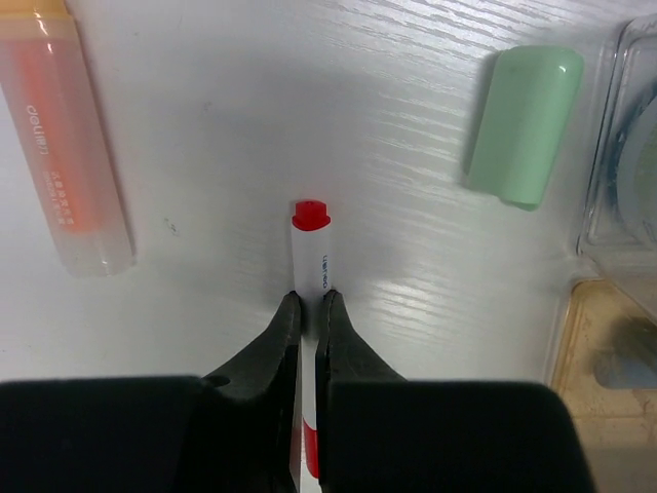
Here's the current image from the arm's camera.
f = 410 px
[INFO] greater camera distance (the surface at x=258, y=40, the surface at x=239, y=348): The surface at x=239, y=348
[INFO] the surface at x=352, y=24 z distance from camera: 4.5 in
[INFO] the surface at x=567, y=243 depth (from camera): 5.4 in
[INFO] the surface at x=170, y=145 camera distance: 5.1 in
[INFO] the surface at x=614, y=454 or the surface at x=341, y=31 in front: The surface at x=341, y=31
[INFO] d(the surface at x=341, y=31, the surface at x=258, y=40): 0.9 in
